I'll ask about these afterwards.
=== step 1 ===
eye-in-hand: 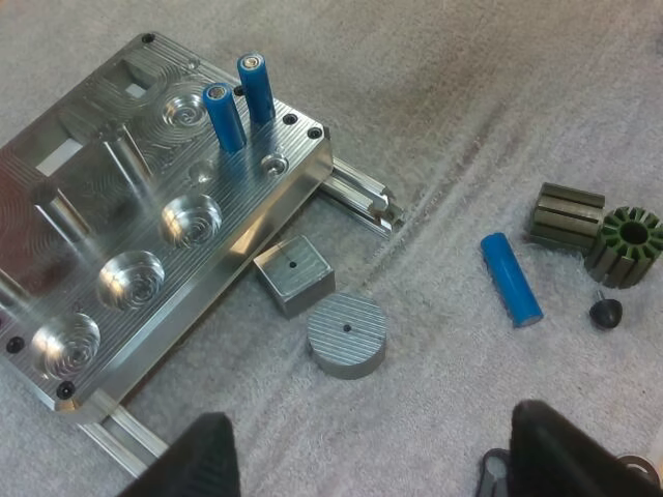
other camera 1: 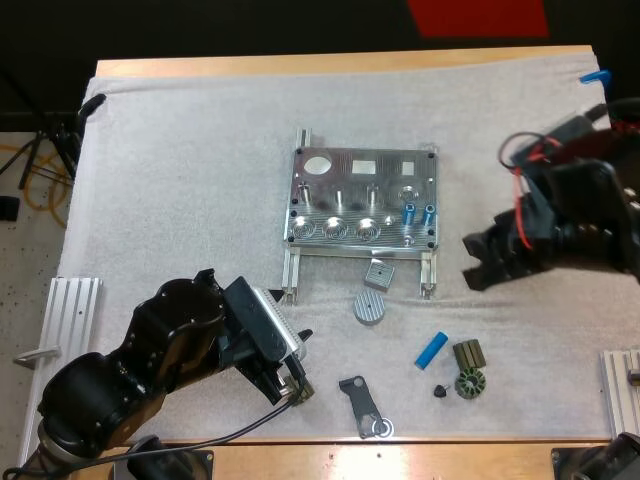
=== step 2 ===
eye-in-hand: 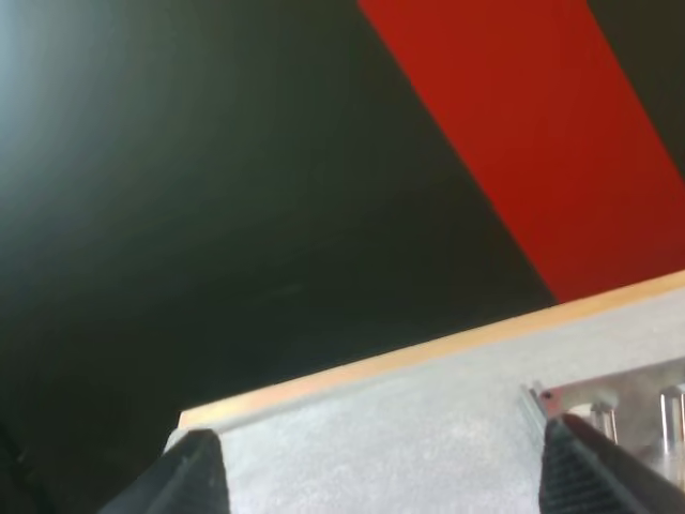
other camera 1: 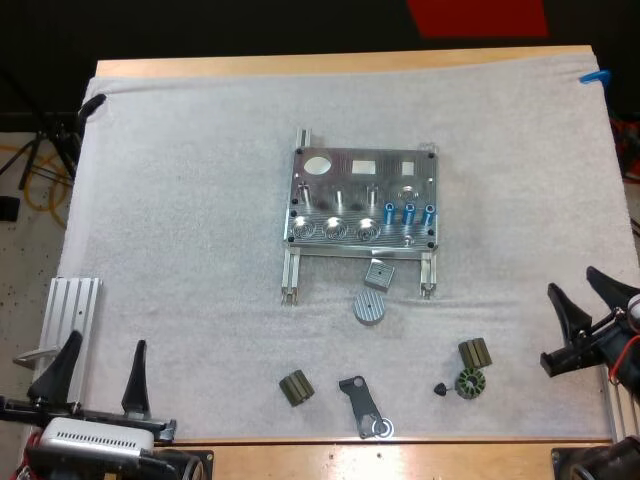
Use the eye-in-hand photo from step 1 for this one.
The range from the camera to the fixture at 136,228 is 40.4 cm.
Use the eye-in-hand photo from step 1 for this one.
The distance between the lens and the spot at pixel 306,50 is 55.1 cm.
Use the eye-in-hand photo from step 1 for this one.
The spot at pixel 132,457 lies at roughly 36.8 cm from the camera.
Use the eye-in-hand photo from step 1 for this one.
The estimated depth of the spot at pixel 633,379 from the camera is 39.5 cm.
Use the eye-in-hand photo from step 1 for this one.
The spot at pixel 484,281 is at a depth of 43.4 cm.
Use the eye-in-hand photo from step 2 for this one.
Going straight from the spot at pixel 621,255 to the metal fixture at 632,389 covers 64.3 cm.
